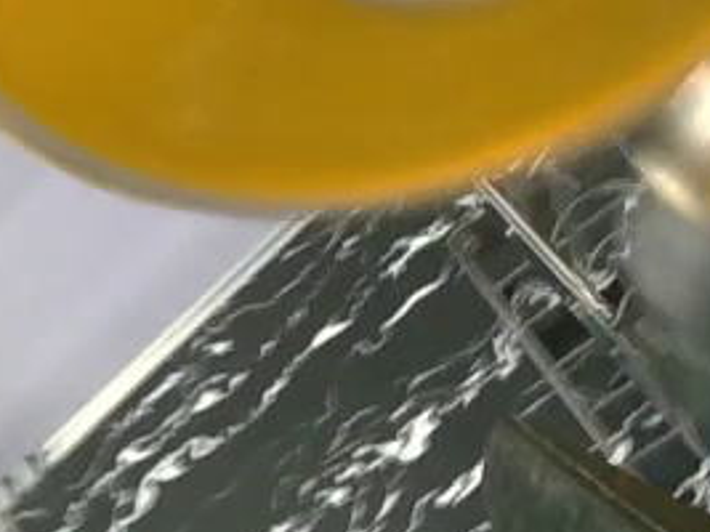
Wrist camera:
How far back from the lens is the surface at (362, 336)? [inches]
29.9 inches.
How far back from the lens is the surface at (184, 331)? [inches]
33.9 inches.
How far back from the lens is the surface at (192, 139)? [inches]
6.5 inches.
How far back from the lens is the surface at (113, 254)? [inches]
34.7 inches.
